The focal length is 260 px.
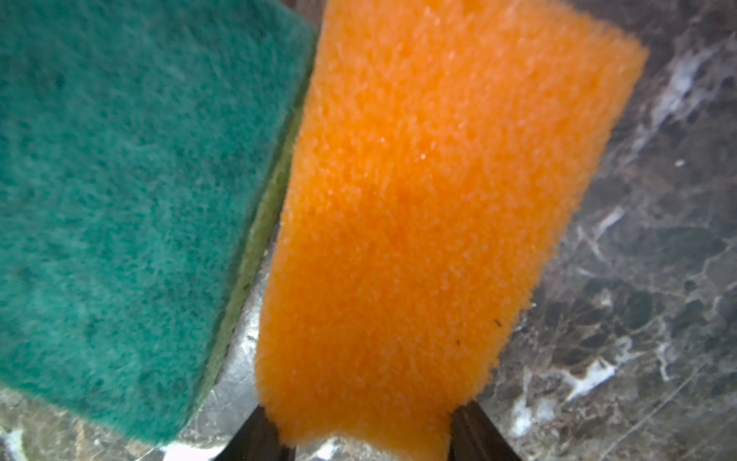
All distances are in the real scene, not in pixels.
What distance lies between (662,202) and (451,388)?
0.087 meters

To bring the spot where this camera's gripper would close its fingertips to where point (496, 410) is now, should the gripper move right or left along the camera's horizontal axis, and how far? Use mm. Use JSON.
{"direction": "right", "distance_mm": 52}

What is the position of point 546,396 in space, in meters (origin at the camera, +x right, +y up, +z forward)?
(0.069, -0.056, 0.098)

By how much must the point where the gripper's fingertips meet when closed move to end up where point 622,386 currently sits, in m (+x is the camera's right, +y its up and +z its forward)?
(0.098, -0.001, 0.002)

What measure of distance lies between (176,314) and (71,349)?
0.106 ft

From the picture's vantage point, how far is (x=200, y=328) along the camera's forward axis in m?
0.069

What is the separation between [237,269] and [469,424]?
7.2 cm

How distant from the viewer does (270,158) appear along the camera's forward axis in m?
0.061

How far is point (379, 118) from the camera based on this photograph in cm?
6.5

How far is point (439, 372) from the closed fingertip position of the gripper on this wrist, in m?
0.032

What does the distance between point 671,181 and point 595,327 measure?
0.162 feet

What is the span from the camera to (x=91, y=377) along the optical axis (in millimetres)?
72

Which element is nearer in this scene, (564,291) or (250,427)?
(250,427)

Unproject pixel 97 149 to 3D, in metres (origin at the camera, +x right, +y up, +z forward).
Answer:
(-0.062, 0.020, 0.060)

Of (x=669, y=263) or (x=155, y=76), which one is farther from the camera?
(x=669, y=263)

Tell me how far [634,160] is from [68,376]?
0.580ft

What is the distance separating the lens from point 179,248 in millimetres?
65

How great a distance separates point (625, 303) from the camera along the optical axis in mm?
90

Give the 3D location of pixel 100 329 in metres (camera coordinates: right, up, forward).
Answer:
(-0.071, -0.023, 0.069)

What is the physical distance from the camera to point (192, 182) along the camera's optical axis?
0.062 m

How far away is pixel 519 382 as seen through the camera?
9.6 centimetres

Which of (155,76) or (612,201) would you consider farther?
(612,201)

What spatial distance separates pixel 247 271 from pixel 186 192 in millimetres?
25

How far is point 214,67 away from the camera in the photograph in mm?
57
